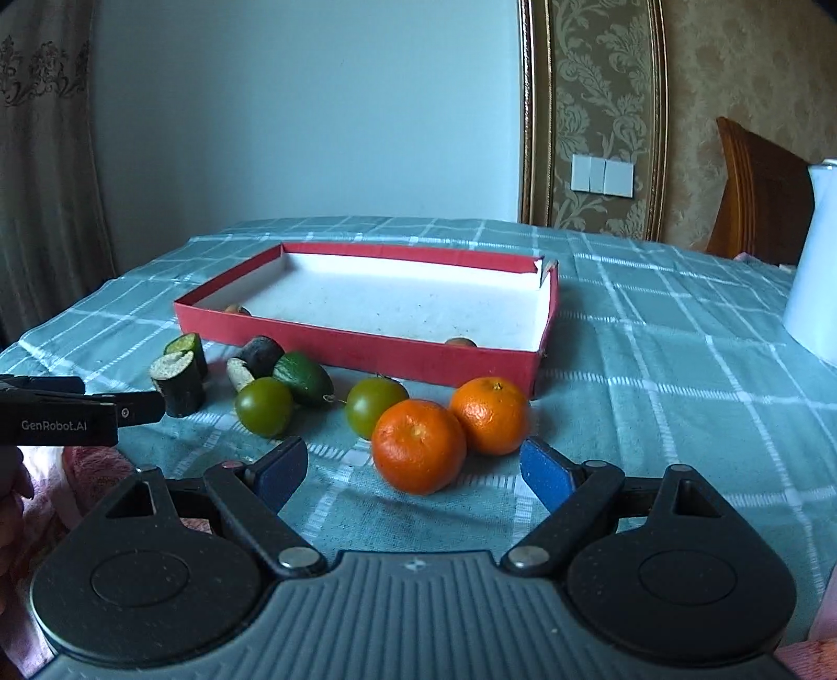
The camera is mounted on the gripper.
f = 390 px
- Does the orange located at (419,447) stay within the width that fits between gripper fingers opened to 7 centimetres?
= yep
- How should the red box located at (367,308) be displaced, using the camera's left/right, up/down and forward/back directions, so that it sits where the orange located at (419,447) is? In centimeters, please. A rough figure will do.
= 5 to the right, then 8 down, then 19 back
